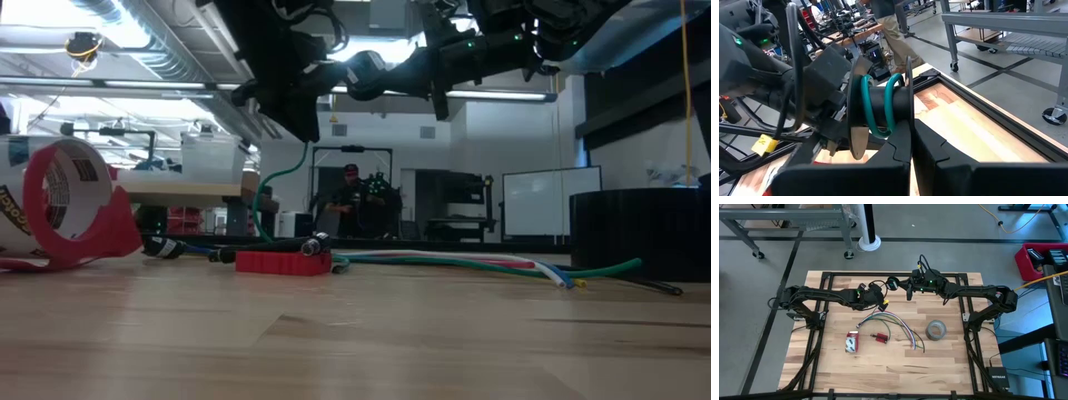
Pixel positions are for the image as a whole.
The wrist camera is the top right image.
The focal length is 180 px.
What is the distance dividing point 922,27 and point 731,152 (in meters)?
4.257

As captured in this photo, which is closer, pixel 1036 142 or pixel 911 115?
pixel 911 115

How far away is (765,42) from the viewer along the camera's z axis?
0.202 meters

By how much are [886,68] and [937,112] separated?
2.269 m

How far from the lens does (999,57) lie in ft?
6.921

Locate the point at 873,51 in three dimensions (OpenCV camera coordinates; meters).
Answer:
(-0.293, -0.679, 2.670)

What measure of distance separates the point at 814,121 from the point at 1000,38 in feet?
5.849

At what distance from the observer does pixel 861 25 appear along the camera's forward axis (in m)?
2.134

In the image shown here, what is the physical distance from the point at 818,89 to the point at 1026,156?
367mm

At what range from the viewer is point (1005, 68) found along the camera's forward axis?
6.156ft

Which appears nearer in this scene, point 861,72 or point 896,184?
point 896,184

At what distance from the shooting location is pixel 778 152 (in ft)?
1.885

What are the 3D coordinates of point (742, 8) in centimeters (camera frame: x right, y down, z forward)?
(-17.8, -10.4, 20.8)

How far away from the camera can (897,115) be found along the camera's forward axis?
0.113 metres

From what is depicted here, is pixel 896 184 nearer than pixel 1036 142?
Yes

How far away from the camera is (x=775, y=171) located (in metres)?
0.528

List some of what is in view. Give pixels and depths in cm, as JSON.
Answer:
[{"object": "black reel", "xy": [882, 103], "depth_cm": 11.3}]

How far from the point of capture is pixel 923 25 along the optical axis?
4627 mm
